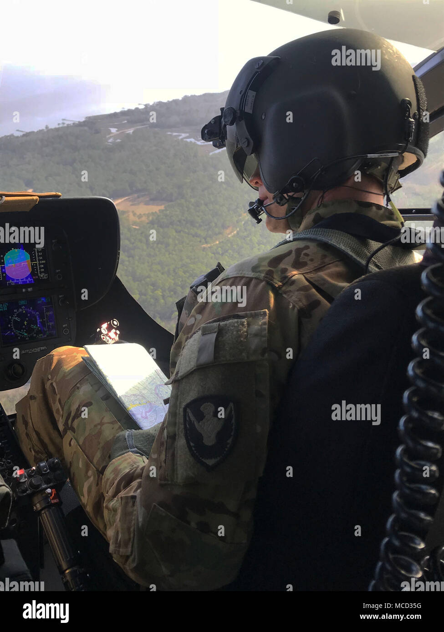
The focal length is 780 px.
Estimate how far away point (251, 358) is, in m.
0.923
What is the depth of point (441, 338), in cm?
75.6
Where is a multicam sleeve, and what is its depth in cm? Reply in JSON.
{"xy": [201, 450], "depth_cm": 92.6}
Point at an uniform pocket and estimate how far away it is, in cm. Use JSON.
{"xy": [219, 404], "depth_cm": 91.7}
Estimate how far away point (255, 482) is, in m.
0.929
